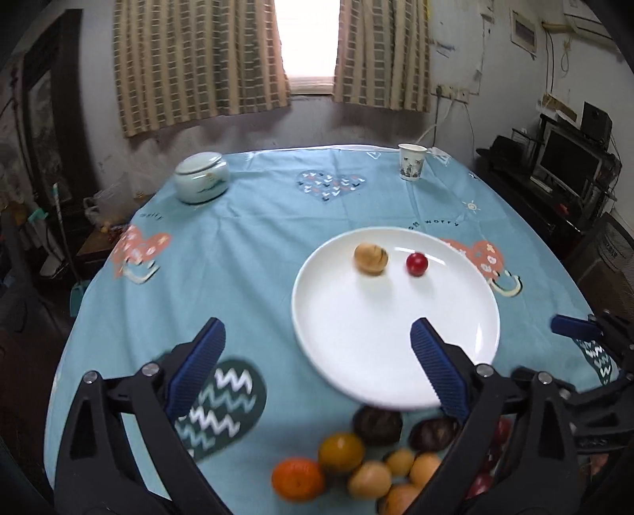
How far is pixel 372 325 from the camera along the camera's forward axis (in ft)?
0.88

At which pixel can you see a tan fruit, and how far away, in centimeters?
[371, 258], 30.4 centimeters

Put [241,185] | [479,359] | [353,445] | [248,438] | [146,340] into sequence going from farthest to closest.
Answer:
1. [241,185]
2. [146,340]
3. [479,359]
4. [248,438]
5. [353,445]

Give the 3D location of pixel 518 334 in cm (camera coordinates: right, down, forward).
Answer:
(28.1, 11.6, 23.7)

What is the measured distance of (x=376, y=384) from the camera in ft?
0.70

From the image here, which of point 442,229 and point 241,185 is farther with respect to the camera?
point 241,185

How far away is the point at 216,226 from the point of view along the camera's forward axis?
0.42 meters

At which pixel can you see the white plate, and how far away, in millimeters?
[396, 317], 275 millimeters

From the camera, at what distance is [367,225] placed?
41.9cm

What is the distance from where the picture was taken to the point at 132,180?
3.565ft

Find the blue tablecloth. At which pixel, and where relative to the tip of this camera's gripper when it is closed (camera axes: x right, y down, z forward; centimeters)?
[246,245], offset (-11.3, -4.4, 25.0)

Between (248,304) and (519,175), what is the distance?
1.30 metres

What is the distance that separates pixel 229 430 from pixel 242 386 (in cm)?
5.2

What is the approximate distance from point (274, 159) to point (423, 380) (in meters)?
0.63

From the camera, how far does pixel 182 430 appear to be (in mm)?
169

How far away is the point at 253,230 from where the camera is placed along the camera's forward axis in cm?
41.0

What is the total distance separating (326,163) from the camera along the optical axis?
61.6cm

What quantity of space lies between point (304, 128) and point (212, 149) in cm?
47.9

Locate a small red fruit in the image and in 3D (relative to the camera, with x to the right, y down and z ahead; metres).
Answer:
(416, 264), at (0.134, 0.017, 0.307)

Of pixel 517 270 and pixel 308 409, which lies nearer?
pixel 308 409

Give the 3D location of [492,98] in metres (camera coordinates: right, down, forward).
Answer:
(1.026, -0.890, 0.926)
